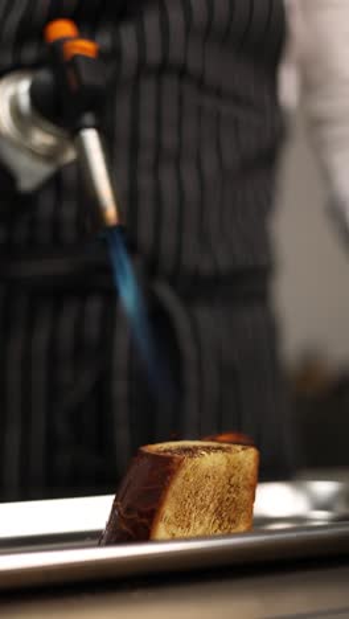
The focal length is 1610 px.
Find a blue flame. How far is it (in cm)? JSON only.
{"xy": [135, 308], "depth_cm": 121.7}
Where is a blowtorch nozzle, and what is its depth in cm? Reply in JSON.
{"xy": [98, 173], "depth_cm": 117.3}
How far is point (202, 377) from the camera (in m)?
1.366
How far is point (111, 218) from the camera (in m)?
1.144
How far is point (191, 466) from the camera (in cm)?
95.8
